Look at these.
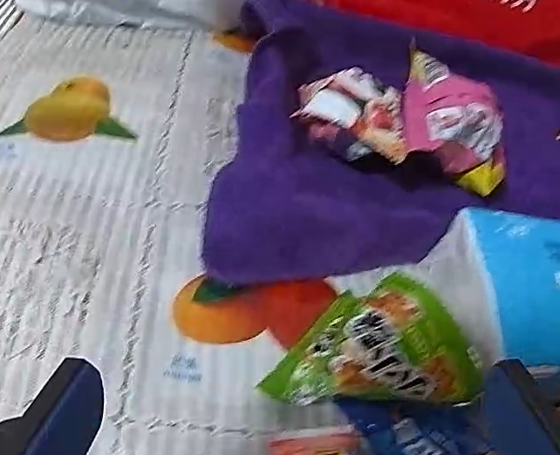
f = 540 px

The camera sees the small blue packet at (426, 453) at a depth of 198 millimetres.
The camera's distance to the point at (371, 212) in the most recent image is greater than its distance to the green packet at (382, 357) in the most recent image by 58 millimetres.
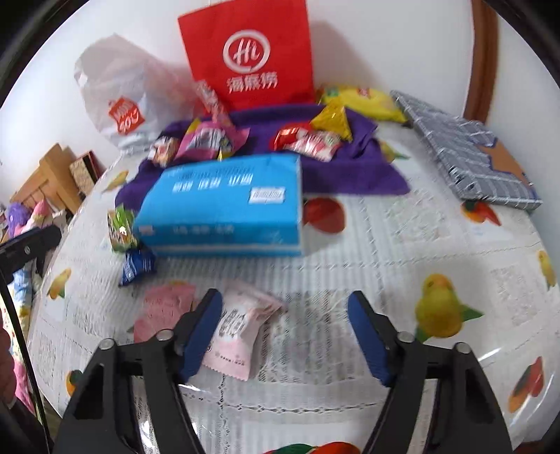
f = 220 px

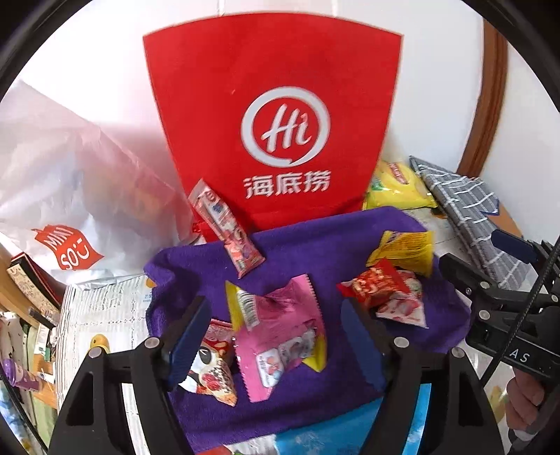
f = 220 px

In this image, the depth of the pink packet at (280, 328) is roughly 153 millimetres.
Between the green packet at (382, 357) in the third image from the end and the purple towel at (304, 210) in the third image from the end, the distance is 82 millimetres.
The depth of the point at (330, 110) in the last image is 168 millimetres.
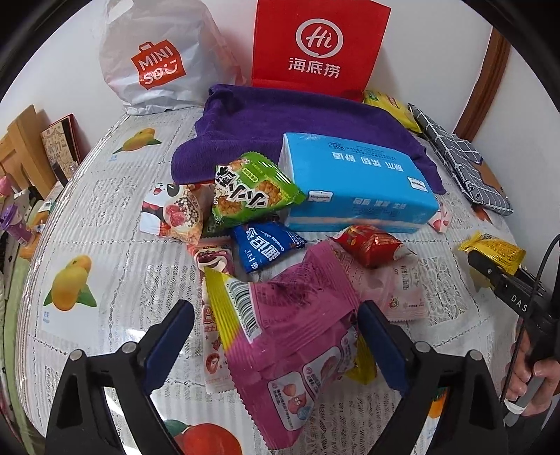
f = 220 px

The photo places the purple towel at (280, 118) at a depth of 309 millimetres.
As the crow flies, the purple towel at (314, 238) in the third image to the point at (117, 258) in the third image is 248 millimetres.
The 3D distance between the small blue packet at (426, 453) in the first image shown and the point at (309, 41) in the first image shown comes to 285 millimetres.
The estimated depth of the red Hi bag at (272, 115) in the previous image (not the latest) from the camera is 168 millimetres.
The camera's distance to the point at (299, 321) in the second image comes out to 155 millimetres.
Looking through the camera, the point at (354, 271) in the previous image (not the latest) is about 253 millimetres away.
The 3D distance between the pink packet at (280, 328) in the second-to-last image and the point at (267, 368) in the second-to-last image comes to 33 millimetres.
